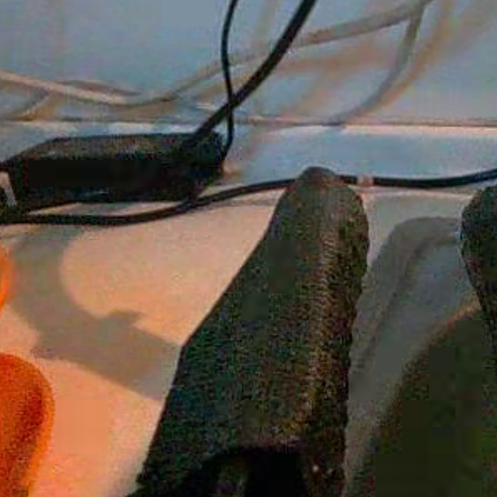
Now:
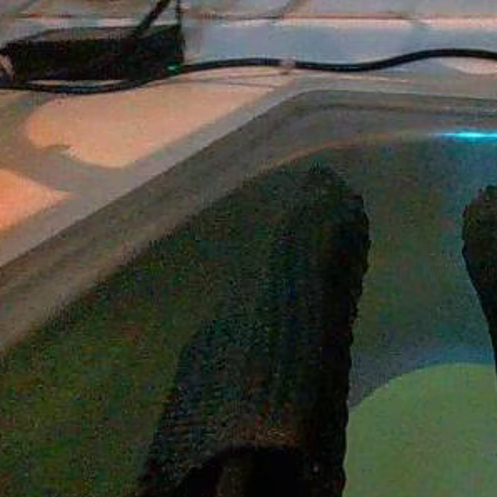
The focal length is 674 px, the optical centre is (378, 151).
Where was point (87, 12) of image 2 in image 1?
[99, 115]
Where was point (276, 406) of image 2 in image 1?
on the gripper
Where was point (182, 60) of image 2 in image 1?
[229, 174]
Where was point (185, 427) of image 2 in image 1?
on the gripper
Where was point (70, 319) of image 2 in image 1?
out of view
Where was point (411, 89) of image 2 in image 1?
out of view
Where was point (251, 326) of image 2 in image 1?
on the gripper
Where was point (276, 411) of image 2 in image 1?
on the gripper
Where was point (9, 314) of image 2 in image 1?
out of view
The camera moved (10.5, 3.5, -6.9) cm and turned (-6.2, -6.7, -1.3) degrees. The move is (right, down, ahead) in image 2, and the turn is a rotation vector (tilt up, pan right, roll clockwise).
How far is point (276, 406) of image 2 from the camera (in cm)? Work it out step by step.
Same point in image 1: it moves with the camera, so can't triangulate
Depth ≈ 6.0 cm
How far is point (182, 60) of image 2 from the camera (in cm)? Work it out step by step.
Same point in image 1: (229, 174)
Lens distortion: small
Corrected for the turn = (229, 174) rotated by (6.2, 6.7, 1.3) degrees = (310, 99)
Parallax in x = 310 - 182 = 128 px
Pixels from centre = 310 - 378 = -68 px
Depth = (focal length * move right - pixels from centre * move ahead) / parallax = (674 * 10.5 - (-68) * (-6.9)) / 128 = (7077 - 469.2) / 128 = 6607.8 / 128 = 51.6 cm
